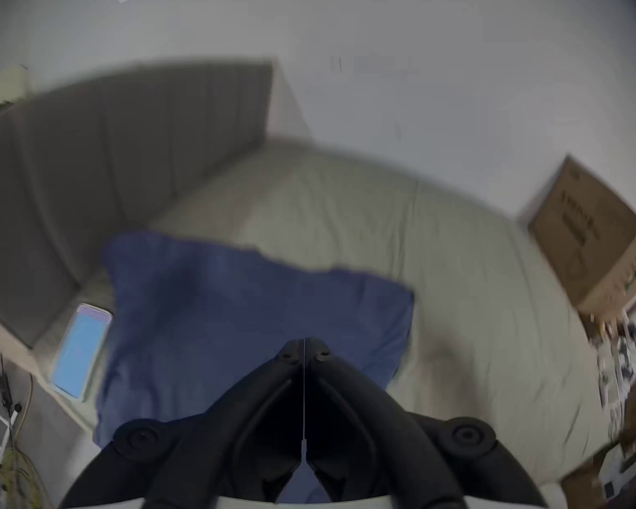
For the surface at (265,353) and the surface at (378,252), whose distance to the camera is larger?
(1) the surface at (378,252)
(2) the surface at (265,353)

(1)

Along the optical axis, what's the offset from the surface at (267,286) to the surface at (420,224)?
(1) 15.4 inches
(2) 7.7 inches
(3) 3.8 inches
(4) 31.1 inches

(2)

Give me the depth of the surface at (453,295).
(1) 35.5 inches
(2) 16.1 inches
(3) 7.3 inches

(2)

How far is the surface at (293,295) to the surface at (420,224)?
(1) 14.3 inches
(2) 1.8 inches
(3) 3.6 inches
(4) 7.2 inches

(1)

depth of the surface at (120,99)
(1) 16.8 inches
(2) 9.8 inches

(2)

Straight-line distance, the surface at (267,286) to the surface at (265,353)?
(1) 5.8 inches
(2) 3.9 inches

(2)

